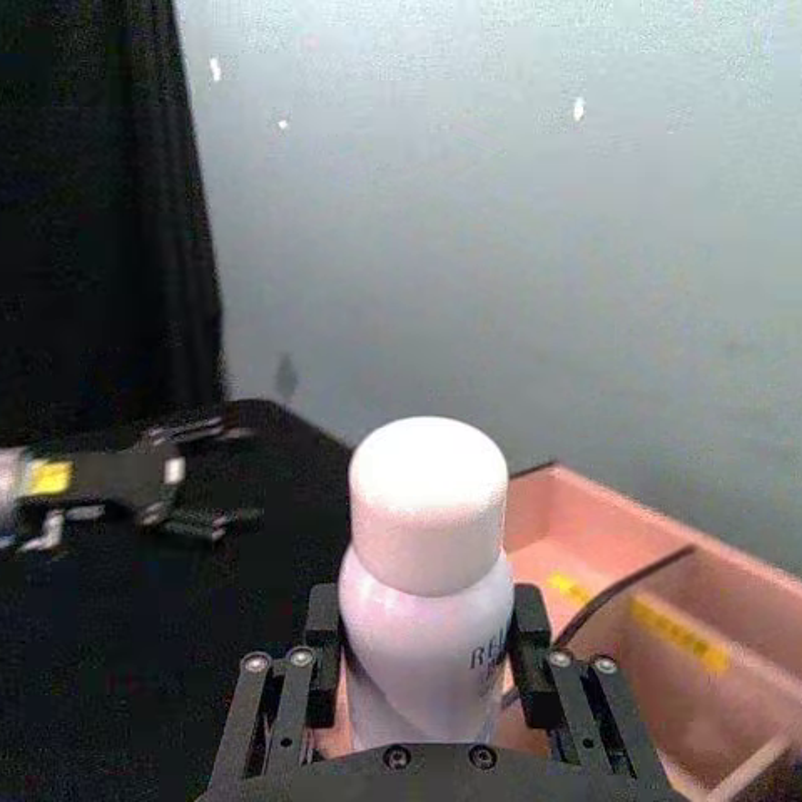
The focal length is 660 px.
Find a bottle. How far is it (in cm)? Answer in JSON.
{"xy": [426, 585], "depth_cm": 13.0}
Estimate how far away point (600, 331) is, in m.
0.473
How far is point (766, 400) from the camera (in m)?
0.389
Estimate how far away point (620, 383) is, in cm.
47.0
